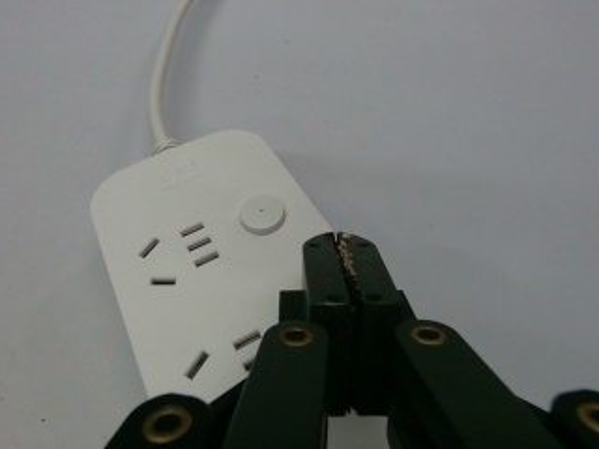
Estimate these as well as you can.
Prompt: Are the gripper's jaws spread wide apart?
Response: No, they're closed together.

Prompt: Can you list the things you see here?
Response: A white power strip with a cord, and a black gripper.

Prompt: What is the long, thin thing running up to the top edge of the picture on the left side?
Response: It's a white power cord.

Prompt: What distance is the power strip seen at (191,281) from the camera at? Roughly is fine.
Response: approximately 115 mm

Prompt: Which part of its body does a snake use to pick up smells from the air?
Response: A snake uses its tongue to collect scents, which it then senses with an organ in the roof of its mouth.

